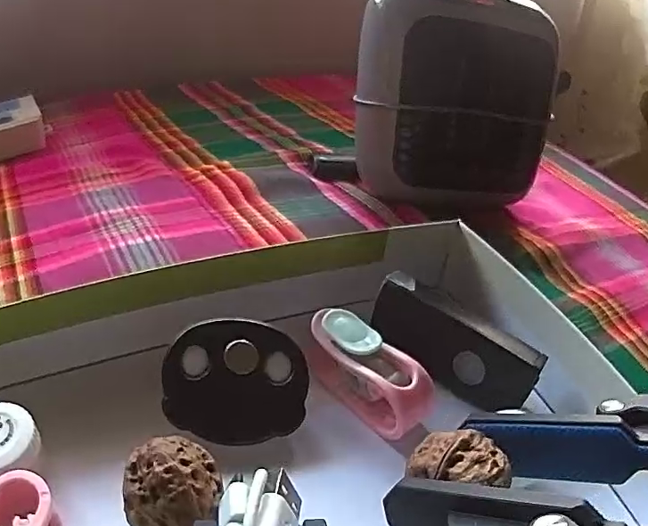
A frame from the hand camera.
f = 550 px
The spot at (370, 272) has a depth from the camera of 0.226 m.
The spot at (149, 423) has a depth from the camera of 0.167 m.
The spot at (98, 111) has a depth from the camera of 0.431 m.
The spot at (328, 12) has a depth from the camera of 0.565 m.
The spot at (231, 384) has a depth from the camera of 0.163 m.
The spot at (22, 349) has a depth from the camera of 0.165 m.
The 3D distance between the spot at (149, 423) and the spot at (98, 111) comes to 0.348 m.
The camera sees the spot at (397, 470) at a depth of 0.165 m.
